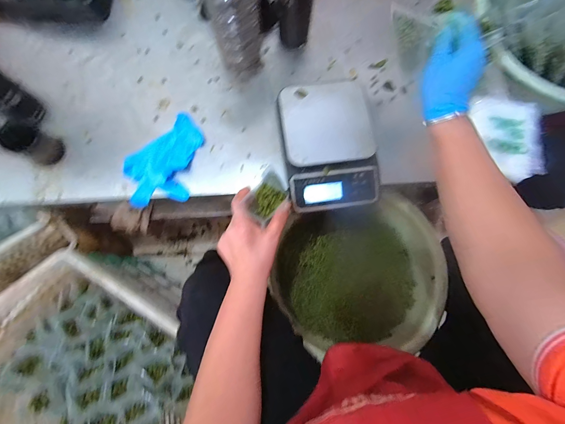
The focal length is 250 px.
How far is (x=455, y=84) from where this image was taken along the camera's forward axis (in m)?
0.31

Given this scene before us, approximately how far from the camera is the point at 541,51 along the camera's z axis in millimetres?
464

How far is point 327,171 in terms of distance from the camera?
0.40 metres

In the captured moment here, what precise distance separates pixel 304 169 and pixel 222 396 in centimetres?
32.4

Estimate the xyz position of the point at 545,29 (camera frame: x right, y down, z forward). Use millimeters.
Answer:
(470, -327, 443)

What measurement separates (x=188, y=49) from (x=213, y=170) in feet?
0.86

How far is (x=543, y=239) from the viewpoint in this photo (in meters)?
0.27

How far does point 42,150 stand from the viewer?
403mm

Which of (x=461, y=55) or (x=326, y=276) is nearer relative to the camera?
(x=461, y=55)

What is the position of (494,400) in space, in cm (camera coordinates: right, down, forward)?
(20.2, 18.0, 23.6)

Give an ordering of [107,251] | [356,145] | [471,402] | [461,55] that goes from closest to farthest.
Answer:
[471,402], [461,55], [356,145], [107,251]

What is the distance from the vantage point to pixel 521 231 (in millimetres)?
285

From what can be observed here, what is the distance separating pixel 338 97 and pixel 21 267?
2.748 feet

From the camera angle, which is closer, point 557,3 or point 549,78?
point 557,3

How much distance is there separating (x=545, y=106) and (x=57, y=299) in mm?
1079

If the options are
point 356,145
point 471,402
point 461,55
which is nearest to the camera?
point 471,402

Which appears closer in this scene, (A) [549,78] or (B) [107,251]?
(A) [549,78]

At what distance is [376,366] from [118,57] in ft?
2.48

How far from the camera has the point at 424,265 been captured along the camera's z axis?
543mm

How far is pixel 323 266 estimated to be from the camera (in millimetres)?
543

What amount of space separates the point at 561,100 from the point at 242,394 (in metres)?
0.76

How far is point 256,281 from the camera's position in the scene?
1.094 ft

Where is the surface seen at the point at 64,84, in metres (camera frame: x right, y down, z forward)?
(-0.409, -0.240, 0.465)
